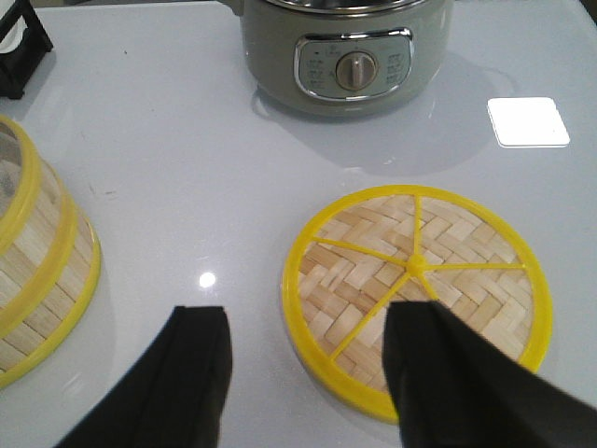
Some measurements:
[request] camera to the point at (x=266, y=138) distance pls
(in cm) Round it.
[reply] 54 cm
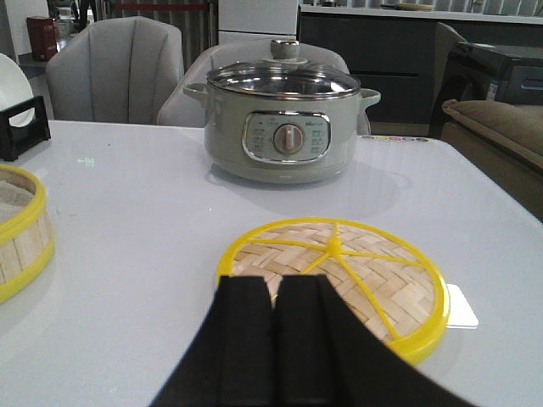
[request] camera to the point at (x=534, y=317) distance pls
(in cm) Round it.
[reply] 39 cm
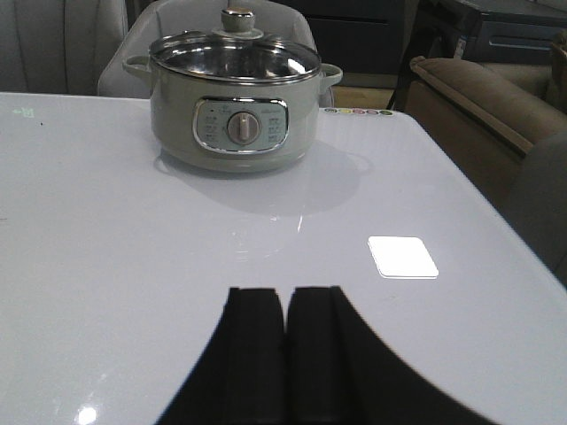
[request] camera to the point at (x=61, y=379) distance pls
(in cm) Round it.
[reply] 33 cm
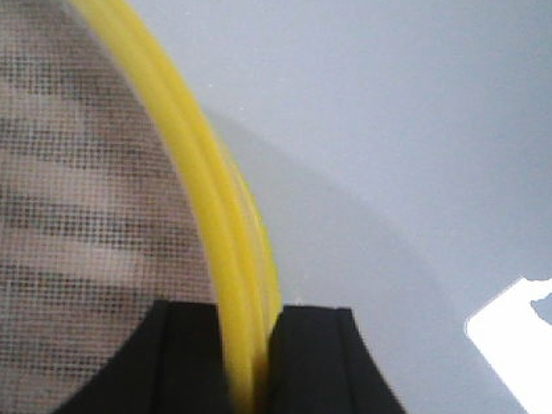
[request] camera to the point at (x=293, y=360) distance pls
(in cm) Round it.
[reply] 10 cm
